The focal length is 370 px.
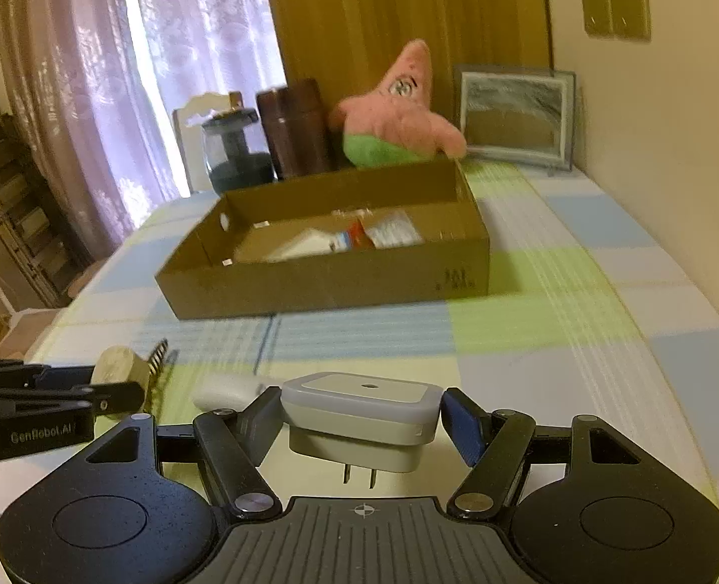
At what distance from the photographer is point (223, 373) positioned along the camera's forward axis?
294mm

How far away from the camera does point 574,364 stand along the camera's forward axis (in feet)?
0.85

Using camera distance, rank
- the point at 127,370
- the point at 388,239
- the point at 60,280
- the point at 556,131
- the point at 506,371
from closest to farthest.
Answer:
the point at 127,370 < the point at 506,371 < the point at 388,239 < the point at 556,131 < the point at 60,280

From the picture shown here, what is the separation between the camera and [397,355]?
0.30 metres

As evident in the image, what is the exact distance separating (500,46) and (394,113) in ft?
0.88

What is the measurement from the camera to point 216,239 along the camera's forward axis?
48.5cm

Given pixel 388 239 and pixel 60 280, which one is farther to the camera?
pixel 60 280

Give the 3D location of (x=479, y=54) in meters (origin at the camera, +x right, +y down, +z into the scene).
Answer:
(0.215, -0.434, 0.558)

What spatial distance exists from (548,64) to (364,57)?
34.9 cm

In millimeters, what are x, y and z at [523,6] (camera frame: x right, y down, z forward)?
(294, -524, 486)

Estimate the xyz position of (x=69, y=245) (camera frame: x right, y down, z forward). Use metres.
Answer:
(-1.806, -0.304, 1.813)

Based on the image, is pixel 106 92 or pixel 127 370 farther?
pixel 106 92

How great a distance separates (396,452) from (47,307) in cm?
228.2

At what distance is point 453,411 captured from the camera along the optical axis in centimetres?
11.1

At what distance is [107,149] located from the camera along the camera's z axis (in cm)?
146.6

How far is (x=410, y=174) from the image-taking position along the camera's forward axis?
485 mm

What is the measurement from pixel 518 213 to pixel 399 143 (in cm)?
21.3

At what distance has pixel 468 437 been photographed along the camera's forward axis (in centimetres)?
9.8

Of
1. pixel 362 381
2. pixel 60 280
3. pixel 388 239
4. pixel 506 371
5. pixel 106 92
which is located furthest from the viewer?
pixel 60 280

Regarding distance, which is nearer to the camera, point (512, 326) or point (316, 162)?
point (512, 326)

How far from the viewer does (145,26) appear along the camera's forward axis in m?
1.12

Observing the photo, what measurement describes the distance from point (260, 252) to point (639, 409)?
45.5cm

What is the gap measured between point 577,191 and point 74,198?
230.1 centimetres
